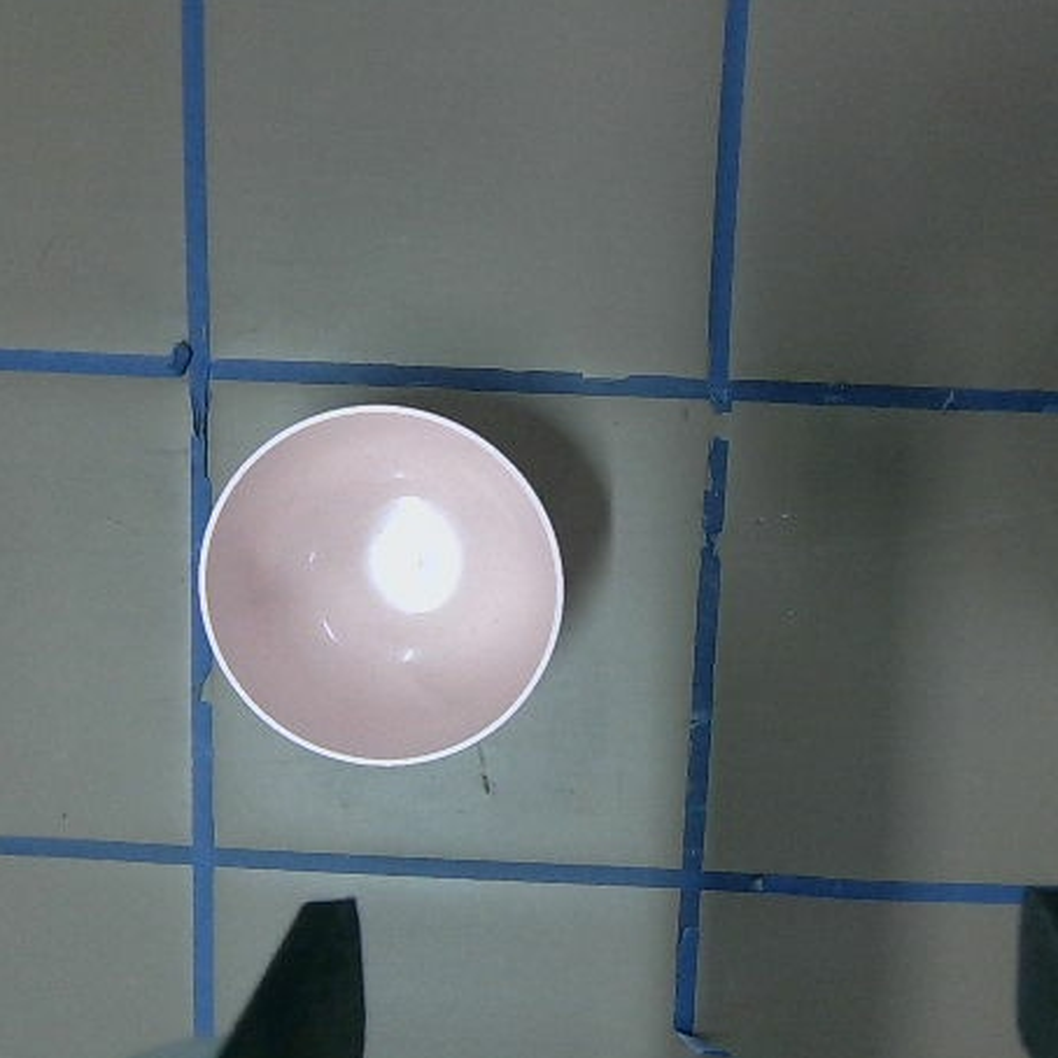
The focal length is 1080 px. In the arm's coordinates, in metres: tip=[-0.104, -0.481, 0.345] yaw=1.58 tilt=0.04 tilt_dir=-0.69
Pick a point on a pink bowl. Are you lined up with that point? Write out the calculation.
Pink bowl: pixel (383, 586)
Spot straight below the gripper: (642, 559)
Error right in the image: about -0.121 m
Error up in the image: about -0.010 m
Image right, in the arm's axes = (cos(yaw), sin(yaw)) = (cos(1.58), sin(1.58)) = (-0.009, 1.000)
Image up, in the arm's axes = (-sin(yaw), cos(yaw)) = (-1.000, -0.009)
Move = error right * image right + error up * image up = -0.121 * (-0.009, 1.000) + (-0.010) * (-1.000, -0.009) = (0.011, -0.121) m
New position = tip + move = (-0.104, -0.481) + (0.011, -0.121) = (-0.093, -0.602) m
Length of the move = sqrt(0.011^2 + (-0.121)^2) = 0.121 m
Lined up (within 0.02 m)? 0.121 >= 0.02, so no
